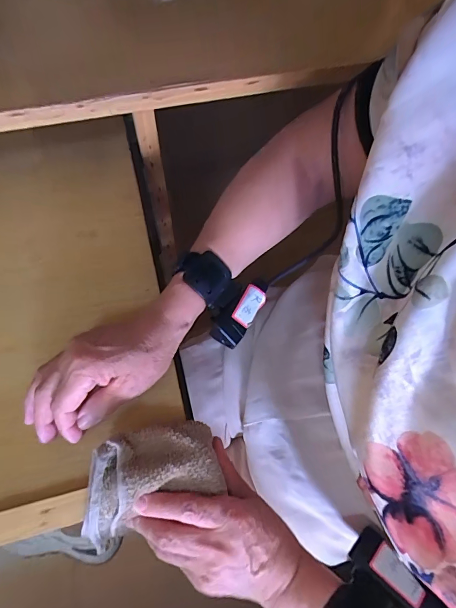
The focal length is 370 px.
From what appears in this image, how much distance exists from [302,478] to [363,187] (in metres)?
0.29

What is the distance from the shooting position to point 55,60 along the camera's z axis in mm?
599

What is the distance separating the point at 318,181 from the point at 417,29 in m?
0.12

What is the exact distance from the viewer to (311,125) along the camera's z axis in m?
0.32

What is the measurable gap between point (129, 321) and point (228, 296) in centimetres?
9.5

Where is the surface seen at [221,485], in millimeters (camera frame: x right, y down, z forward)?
(-5, 146, 295)

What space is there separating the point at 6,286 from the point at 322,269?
345 mm

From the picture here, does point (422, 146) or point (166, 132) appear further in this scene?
point (166, 132)

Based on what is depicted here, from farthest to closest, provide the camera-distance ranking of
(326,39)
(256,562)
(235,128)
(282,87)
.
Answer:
(326,39) > (235,128) > (282,87) > (256,562)

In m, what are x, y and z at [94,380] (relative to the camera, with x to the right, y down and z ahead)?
(-0.103, 0.060, 0.284)

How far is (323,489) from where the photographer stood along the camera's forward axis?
0.36 m

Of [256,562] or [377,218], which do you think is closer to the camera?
[377,218]

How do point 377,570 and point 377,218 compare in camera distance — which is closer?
point 377,218

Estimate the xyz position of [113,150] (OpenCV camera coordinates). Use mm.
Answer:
(-143, -191, 458)

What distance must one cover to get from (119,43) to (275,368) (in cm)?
51.4

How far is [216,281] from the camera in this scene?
326 mm

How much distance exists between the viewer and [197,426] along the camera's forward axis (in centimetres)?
30.9

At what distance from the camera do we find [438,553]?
0.635 ft

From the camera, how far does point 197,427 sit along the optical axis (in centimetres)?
30.9

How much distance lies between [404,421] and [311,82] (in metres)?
0.34

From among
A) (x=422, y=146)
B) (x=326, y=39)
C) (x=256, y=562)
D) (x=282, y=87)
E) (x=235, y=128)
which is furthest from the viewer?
(x=326, y=39)

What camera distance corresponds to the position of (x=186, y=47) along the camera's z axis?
0.55 m

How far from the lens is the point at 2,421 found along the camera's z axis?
32.4cm
